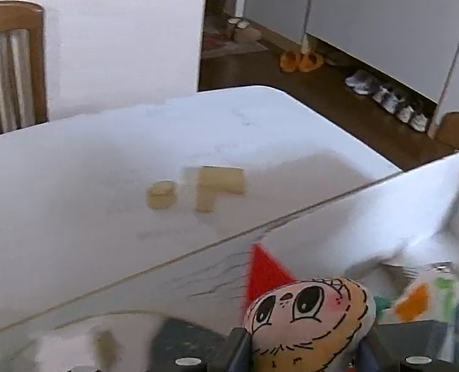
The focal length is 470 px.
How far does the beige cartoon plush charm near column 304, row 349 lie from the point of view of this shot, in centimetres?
Roughly 12.7 centimetres.
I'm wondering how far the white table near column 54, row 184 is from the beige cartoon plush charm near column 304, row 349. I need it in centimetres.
Roughly 44.1 centimetres.
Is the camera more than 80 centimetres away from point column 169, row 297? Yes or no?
No.
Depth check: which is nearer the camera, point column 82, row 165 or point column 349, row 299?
Point column 349, row 299.
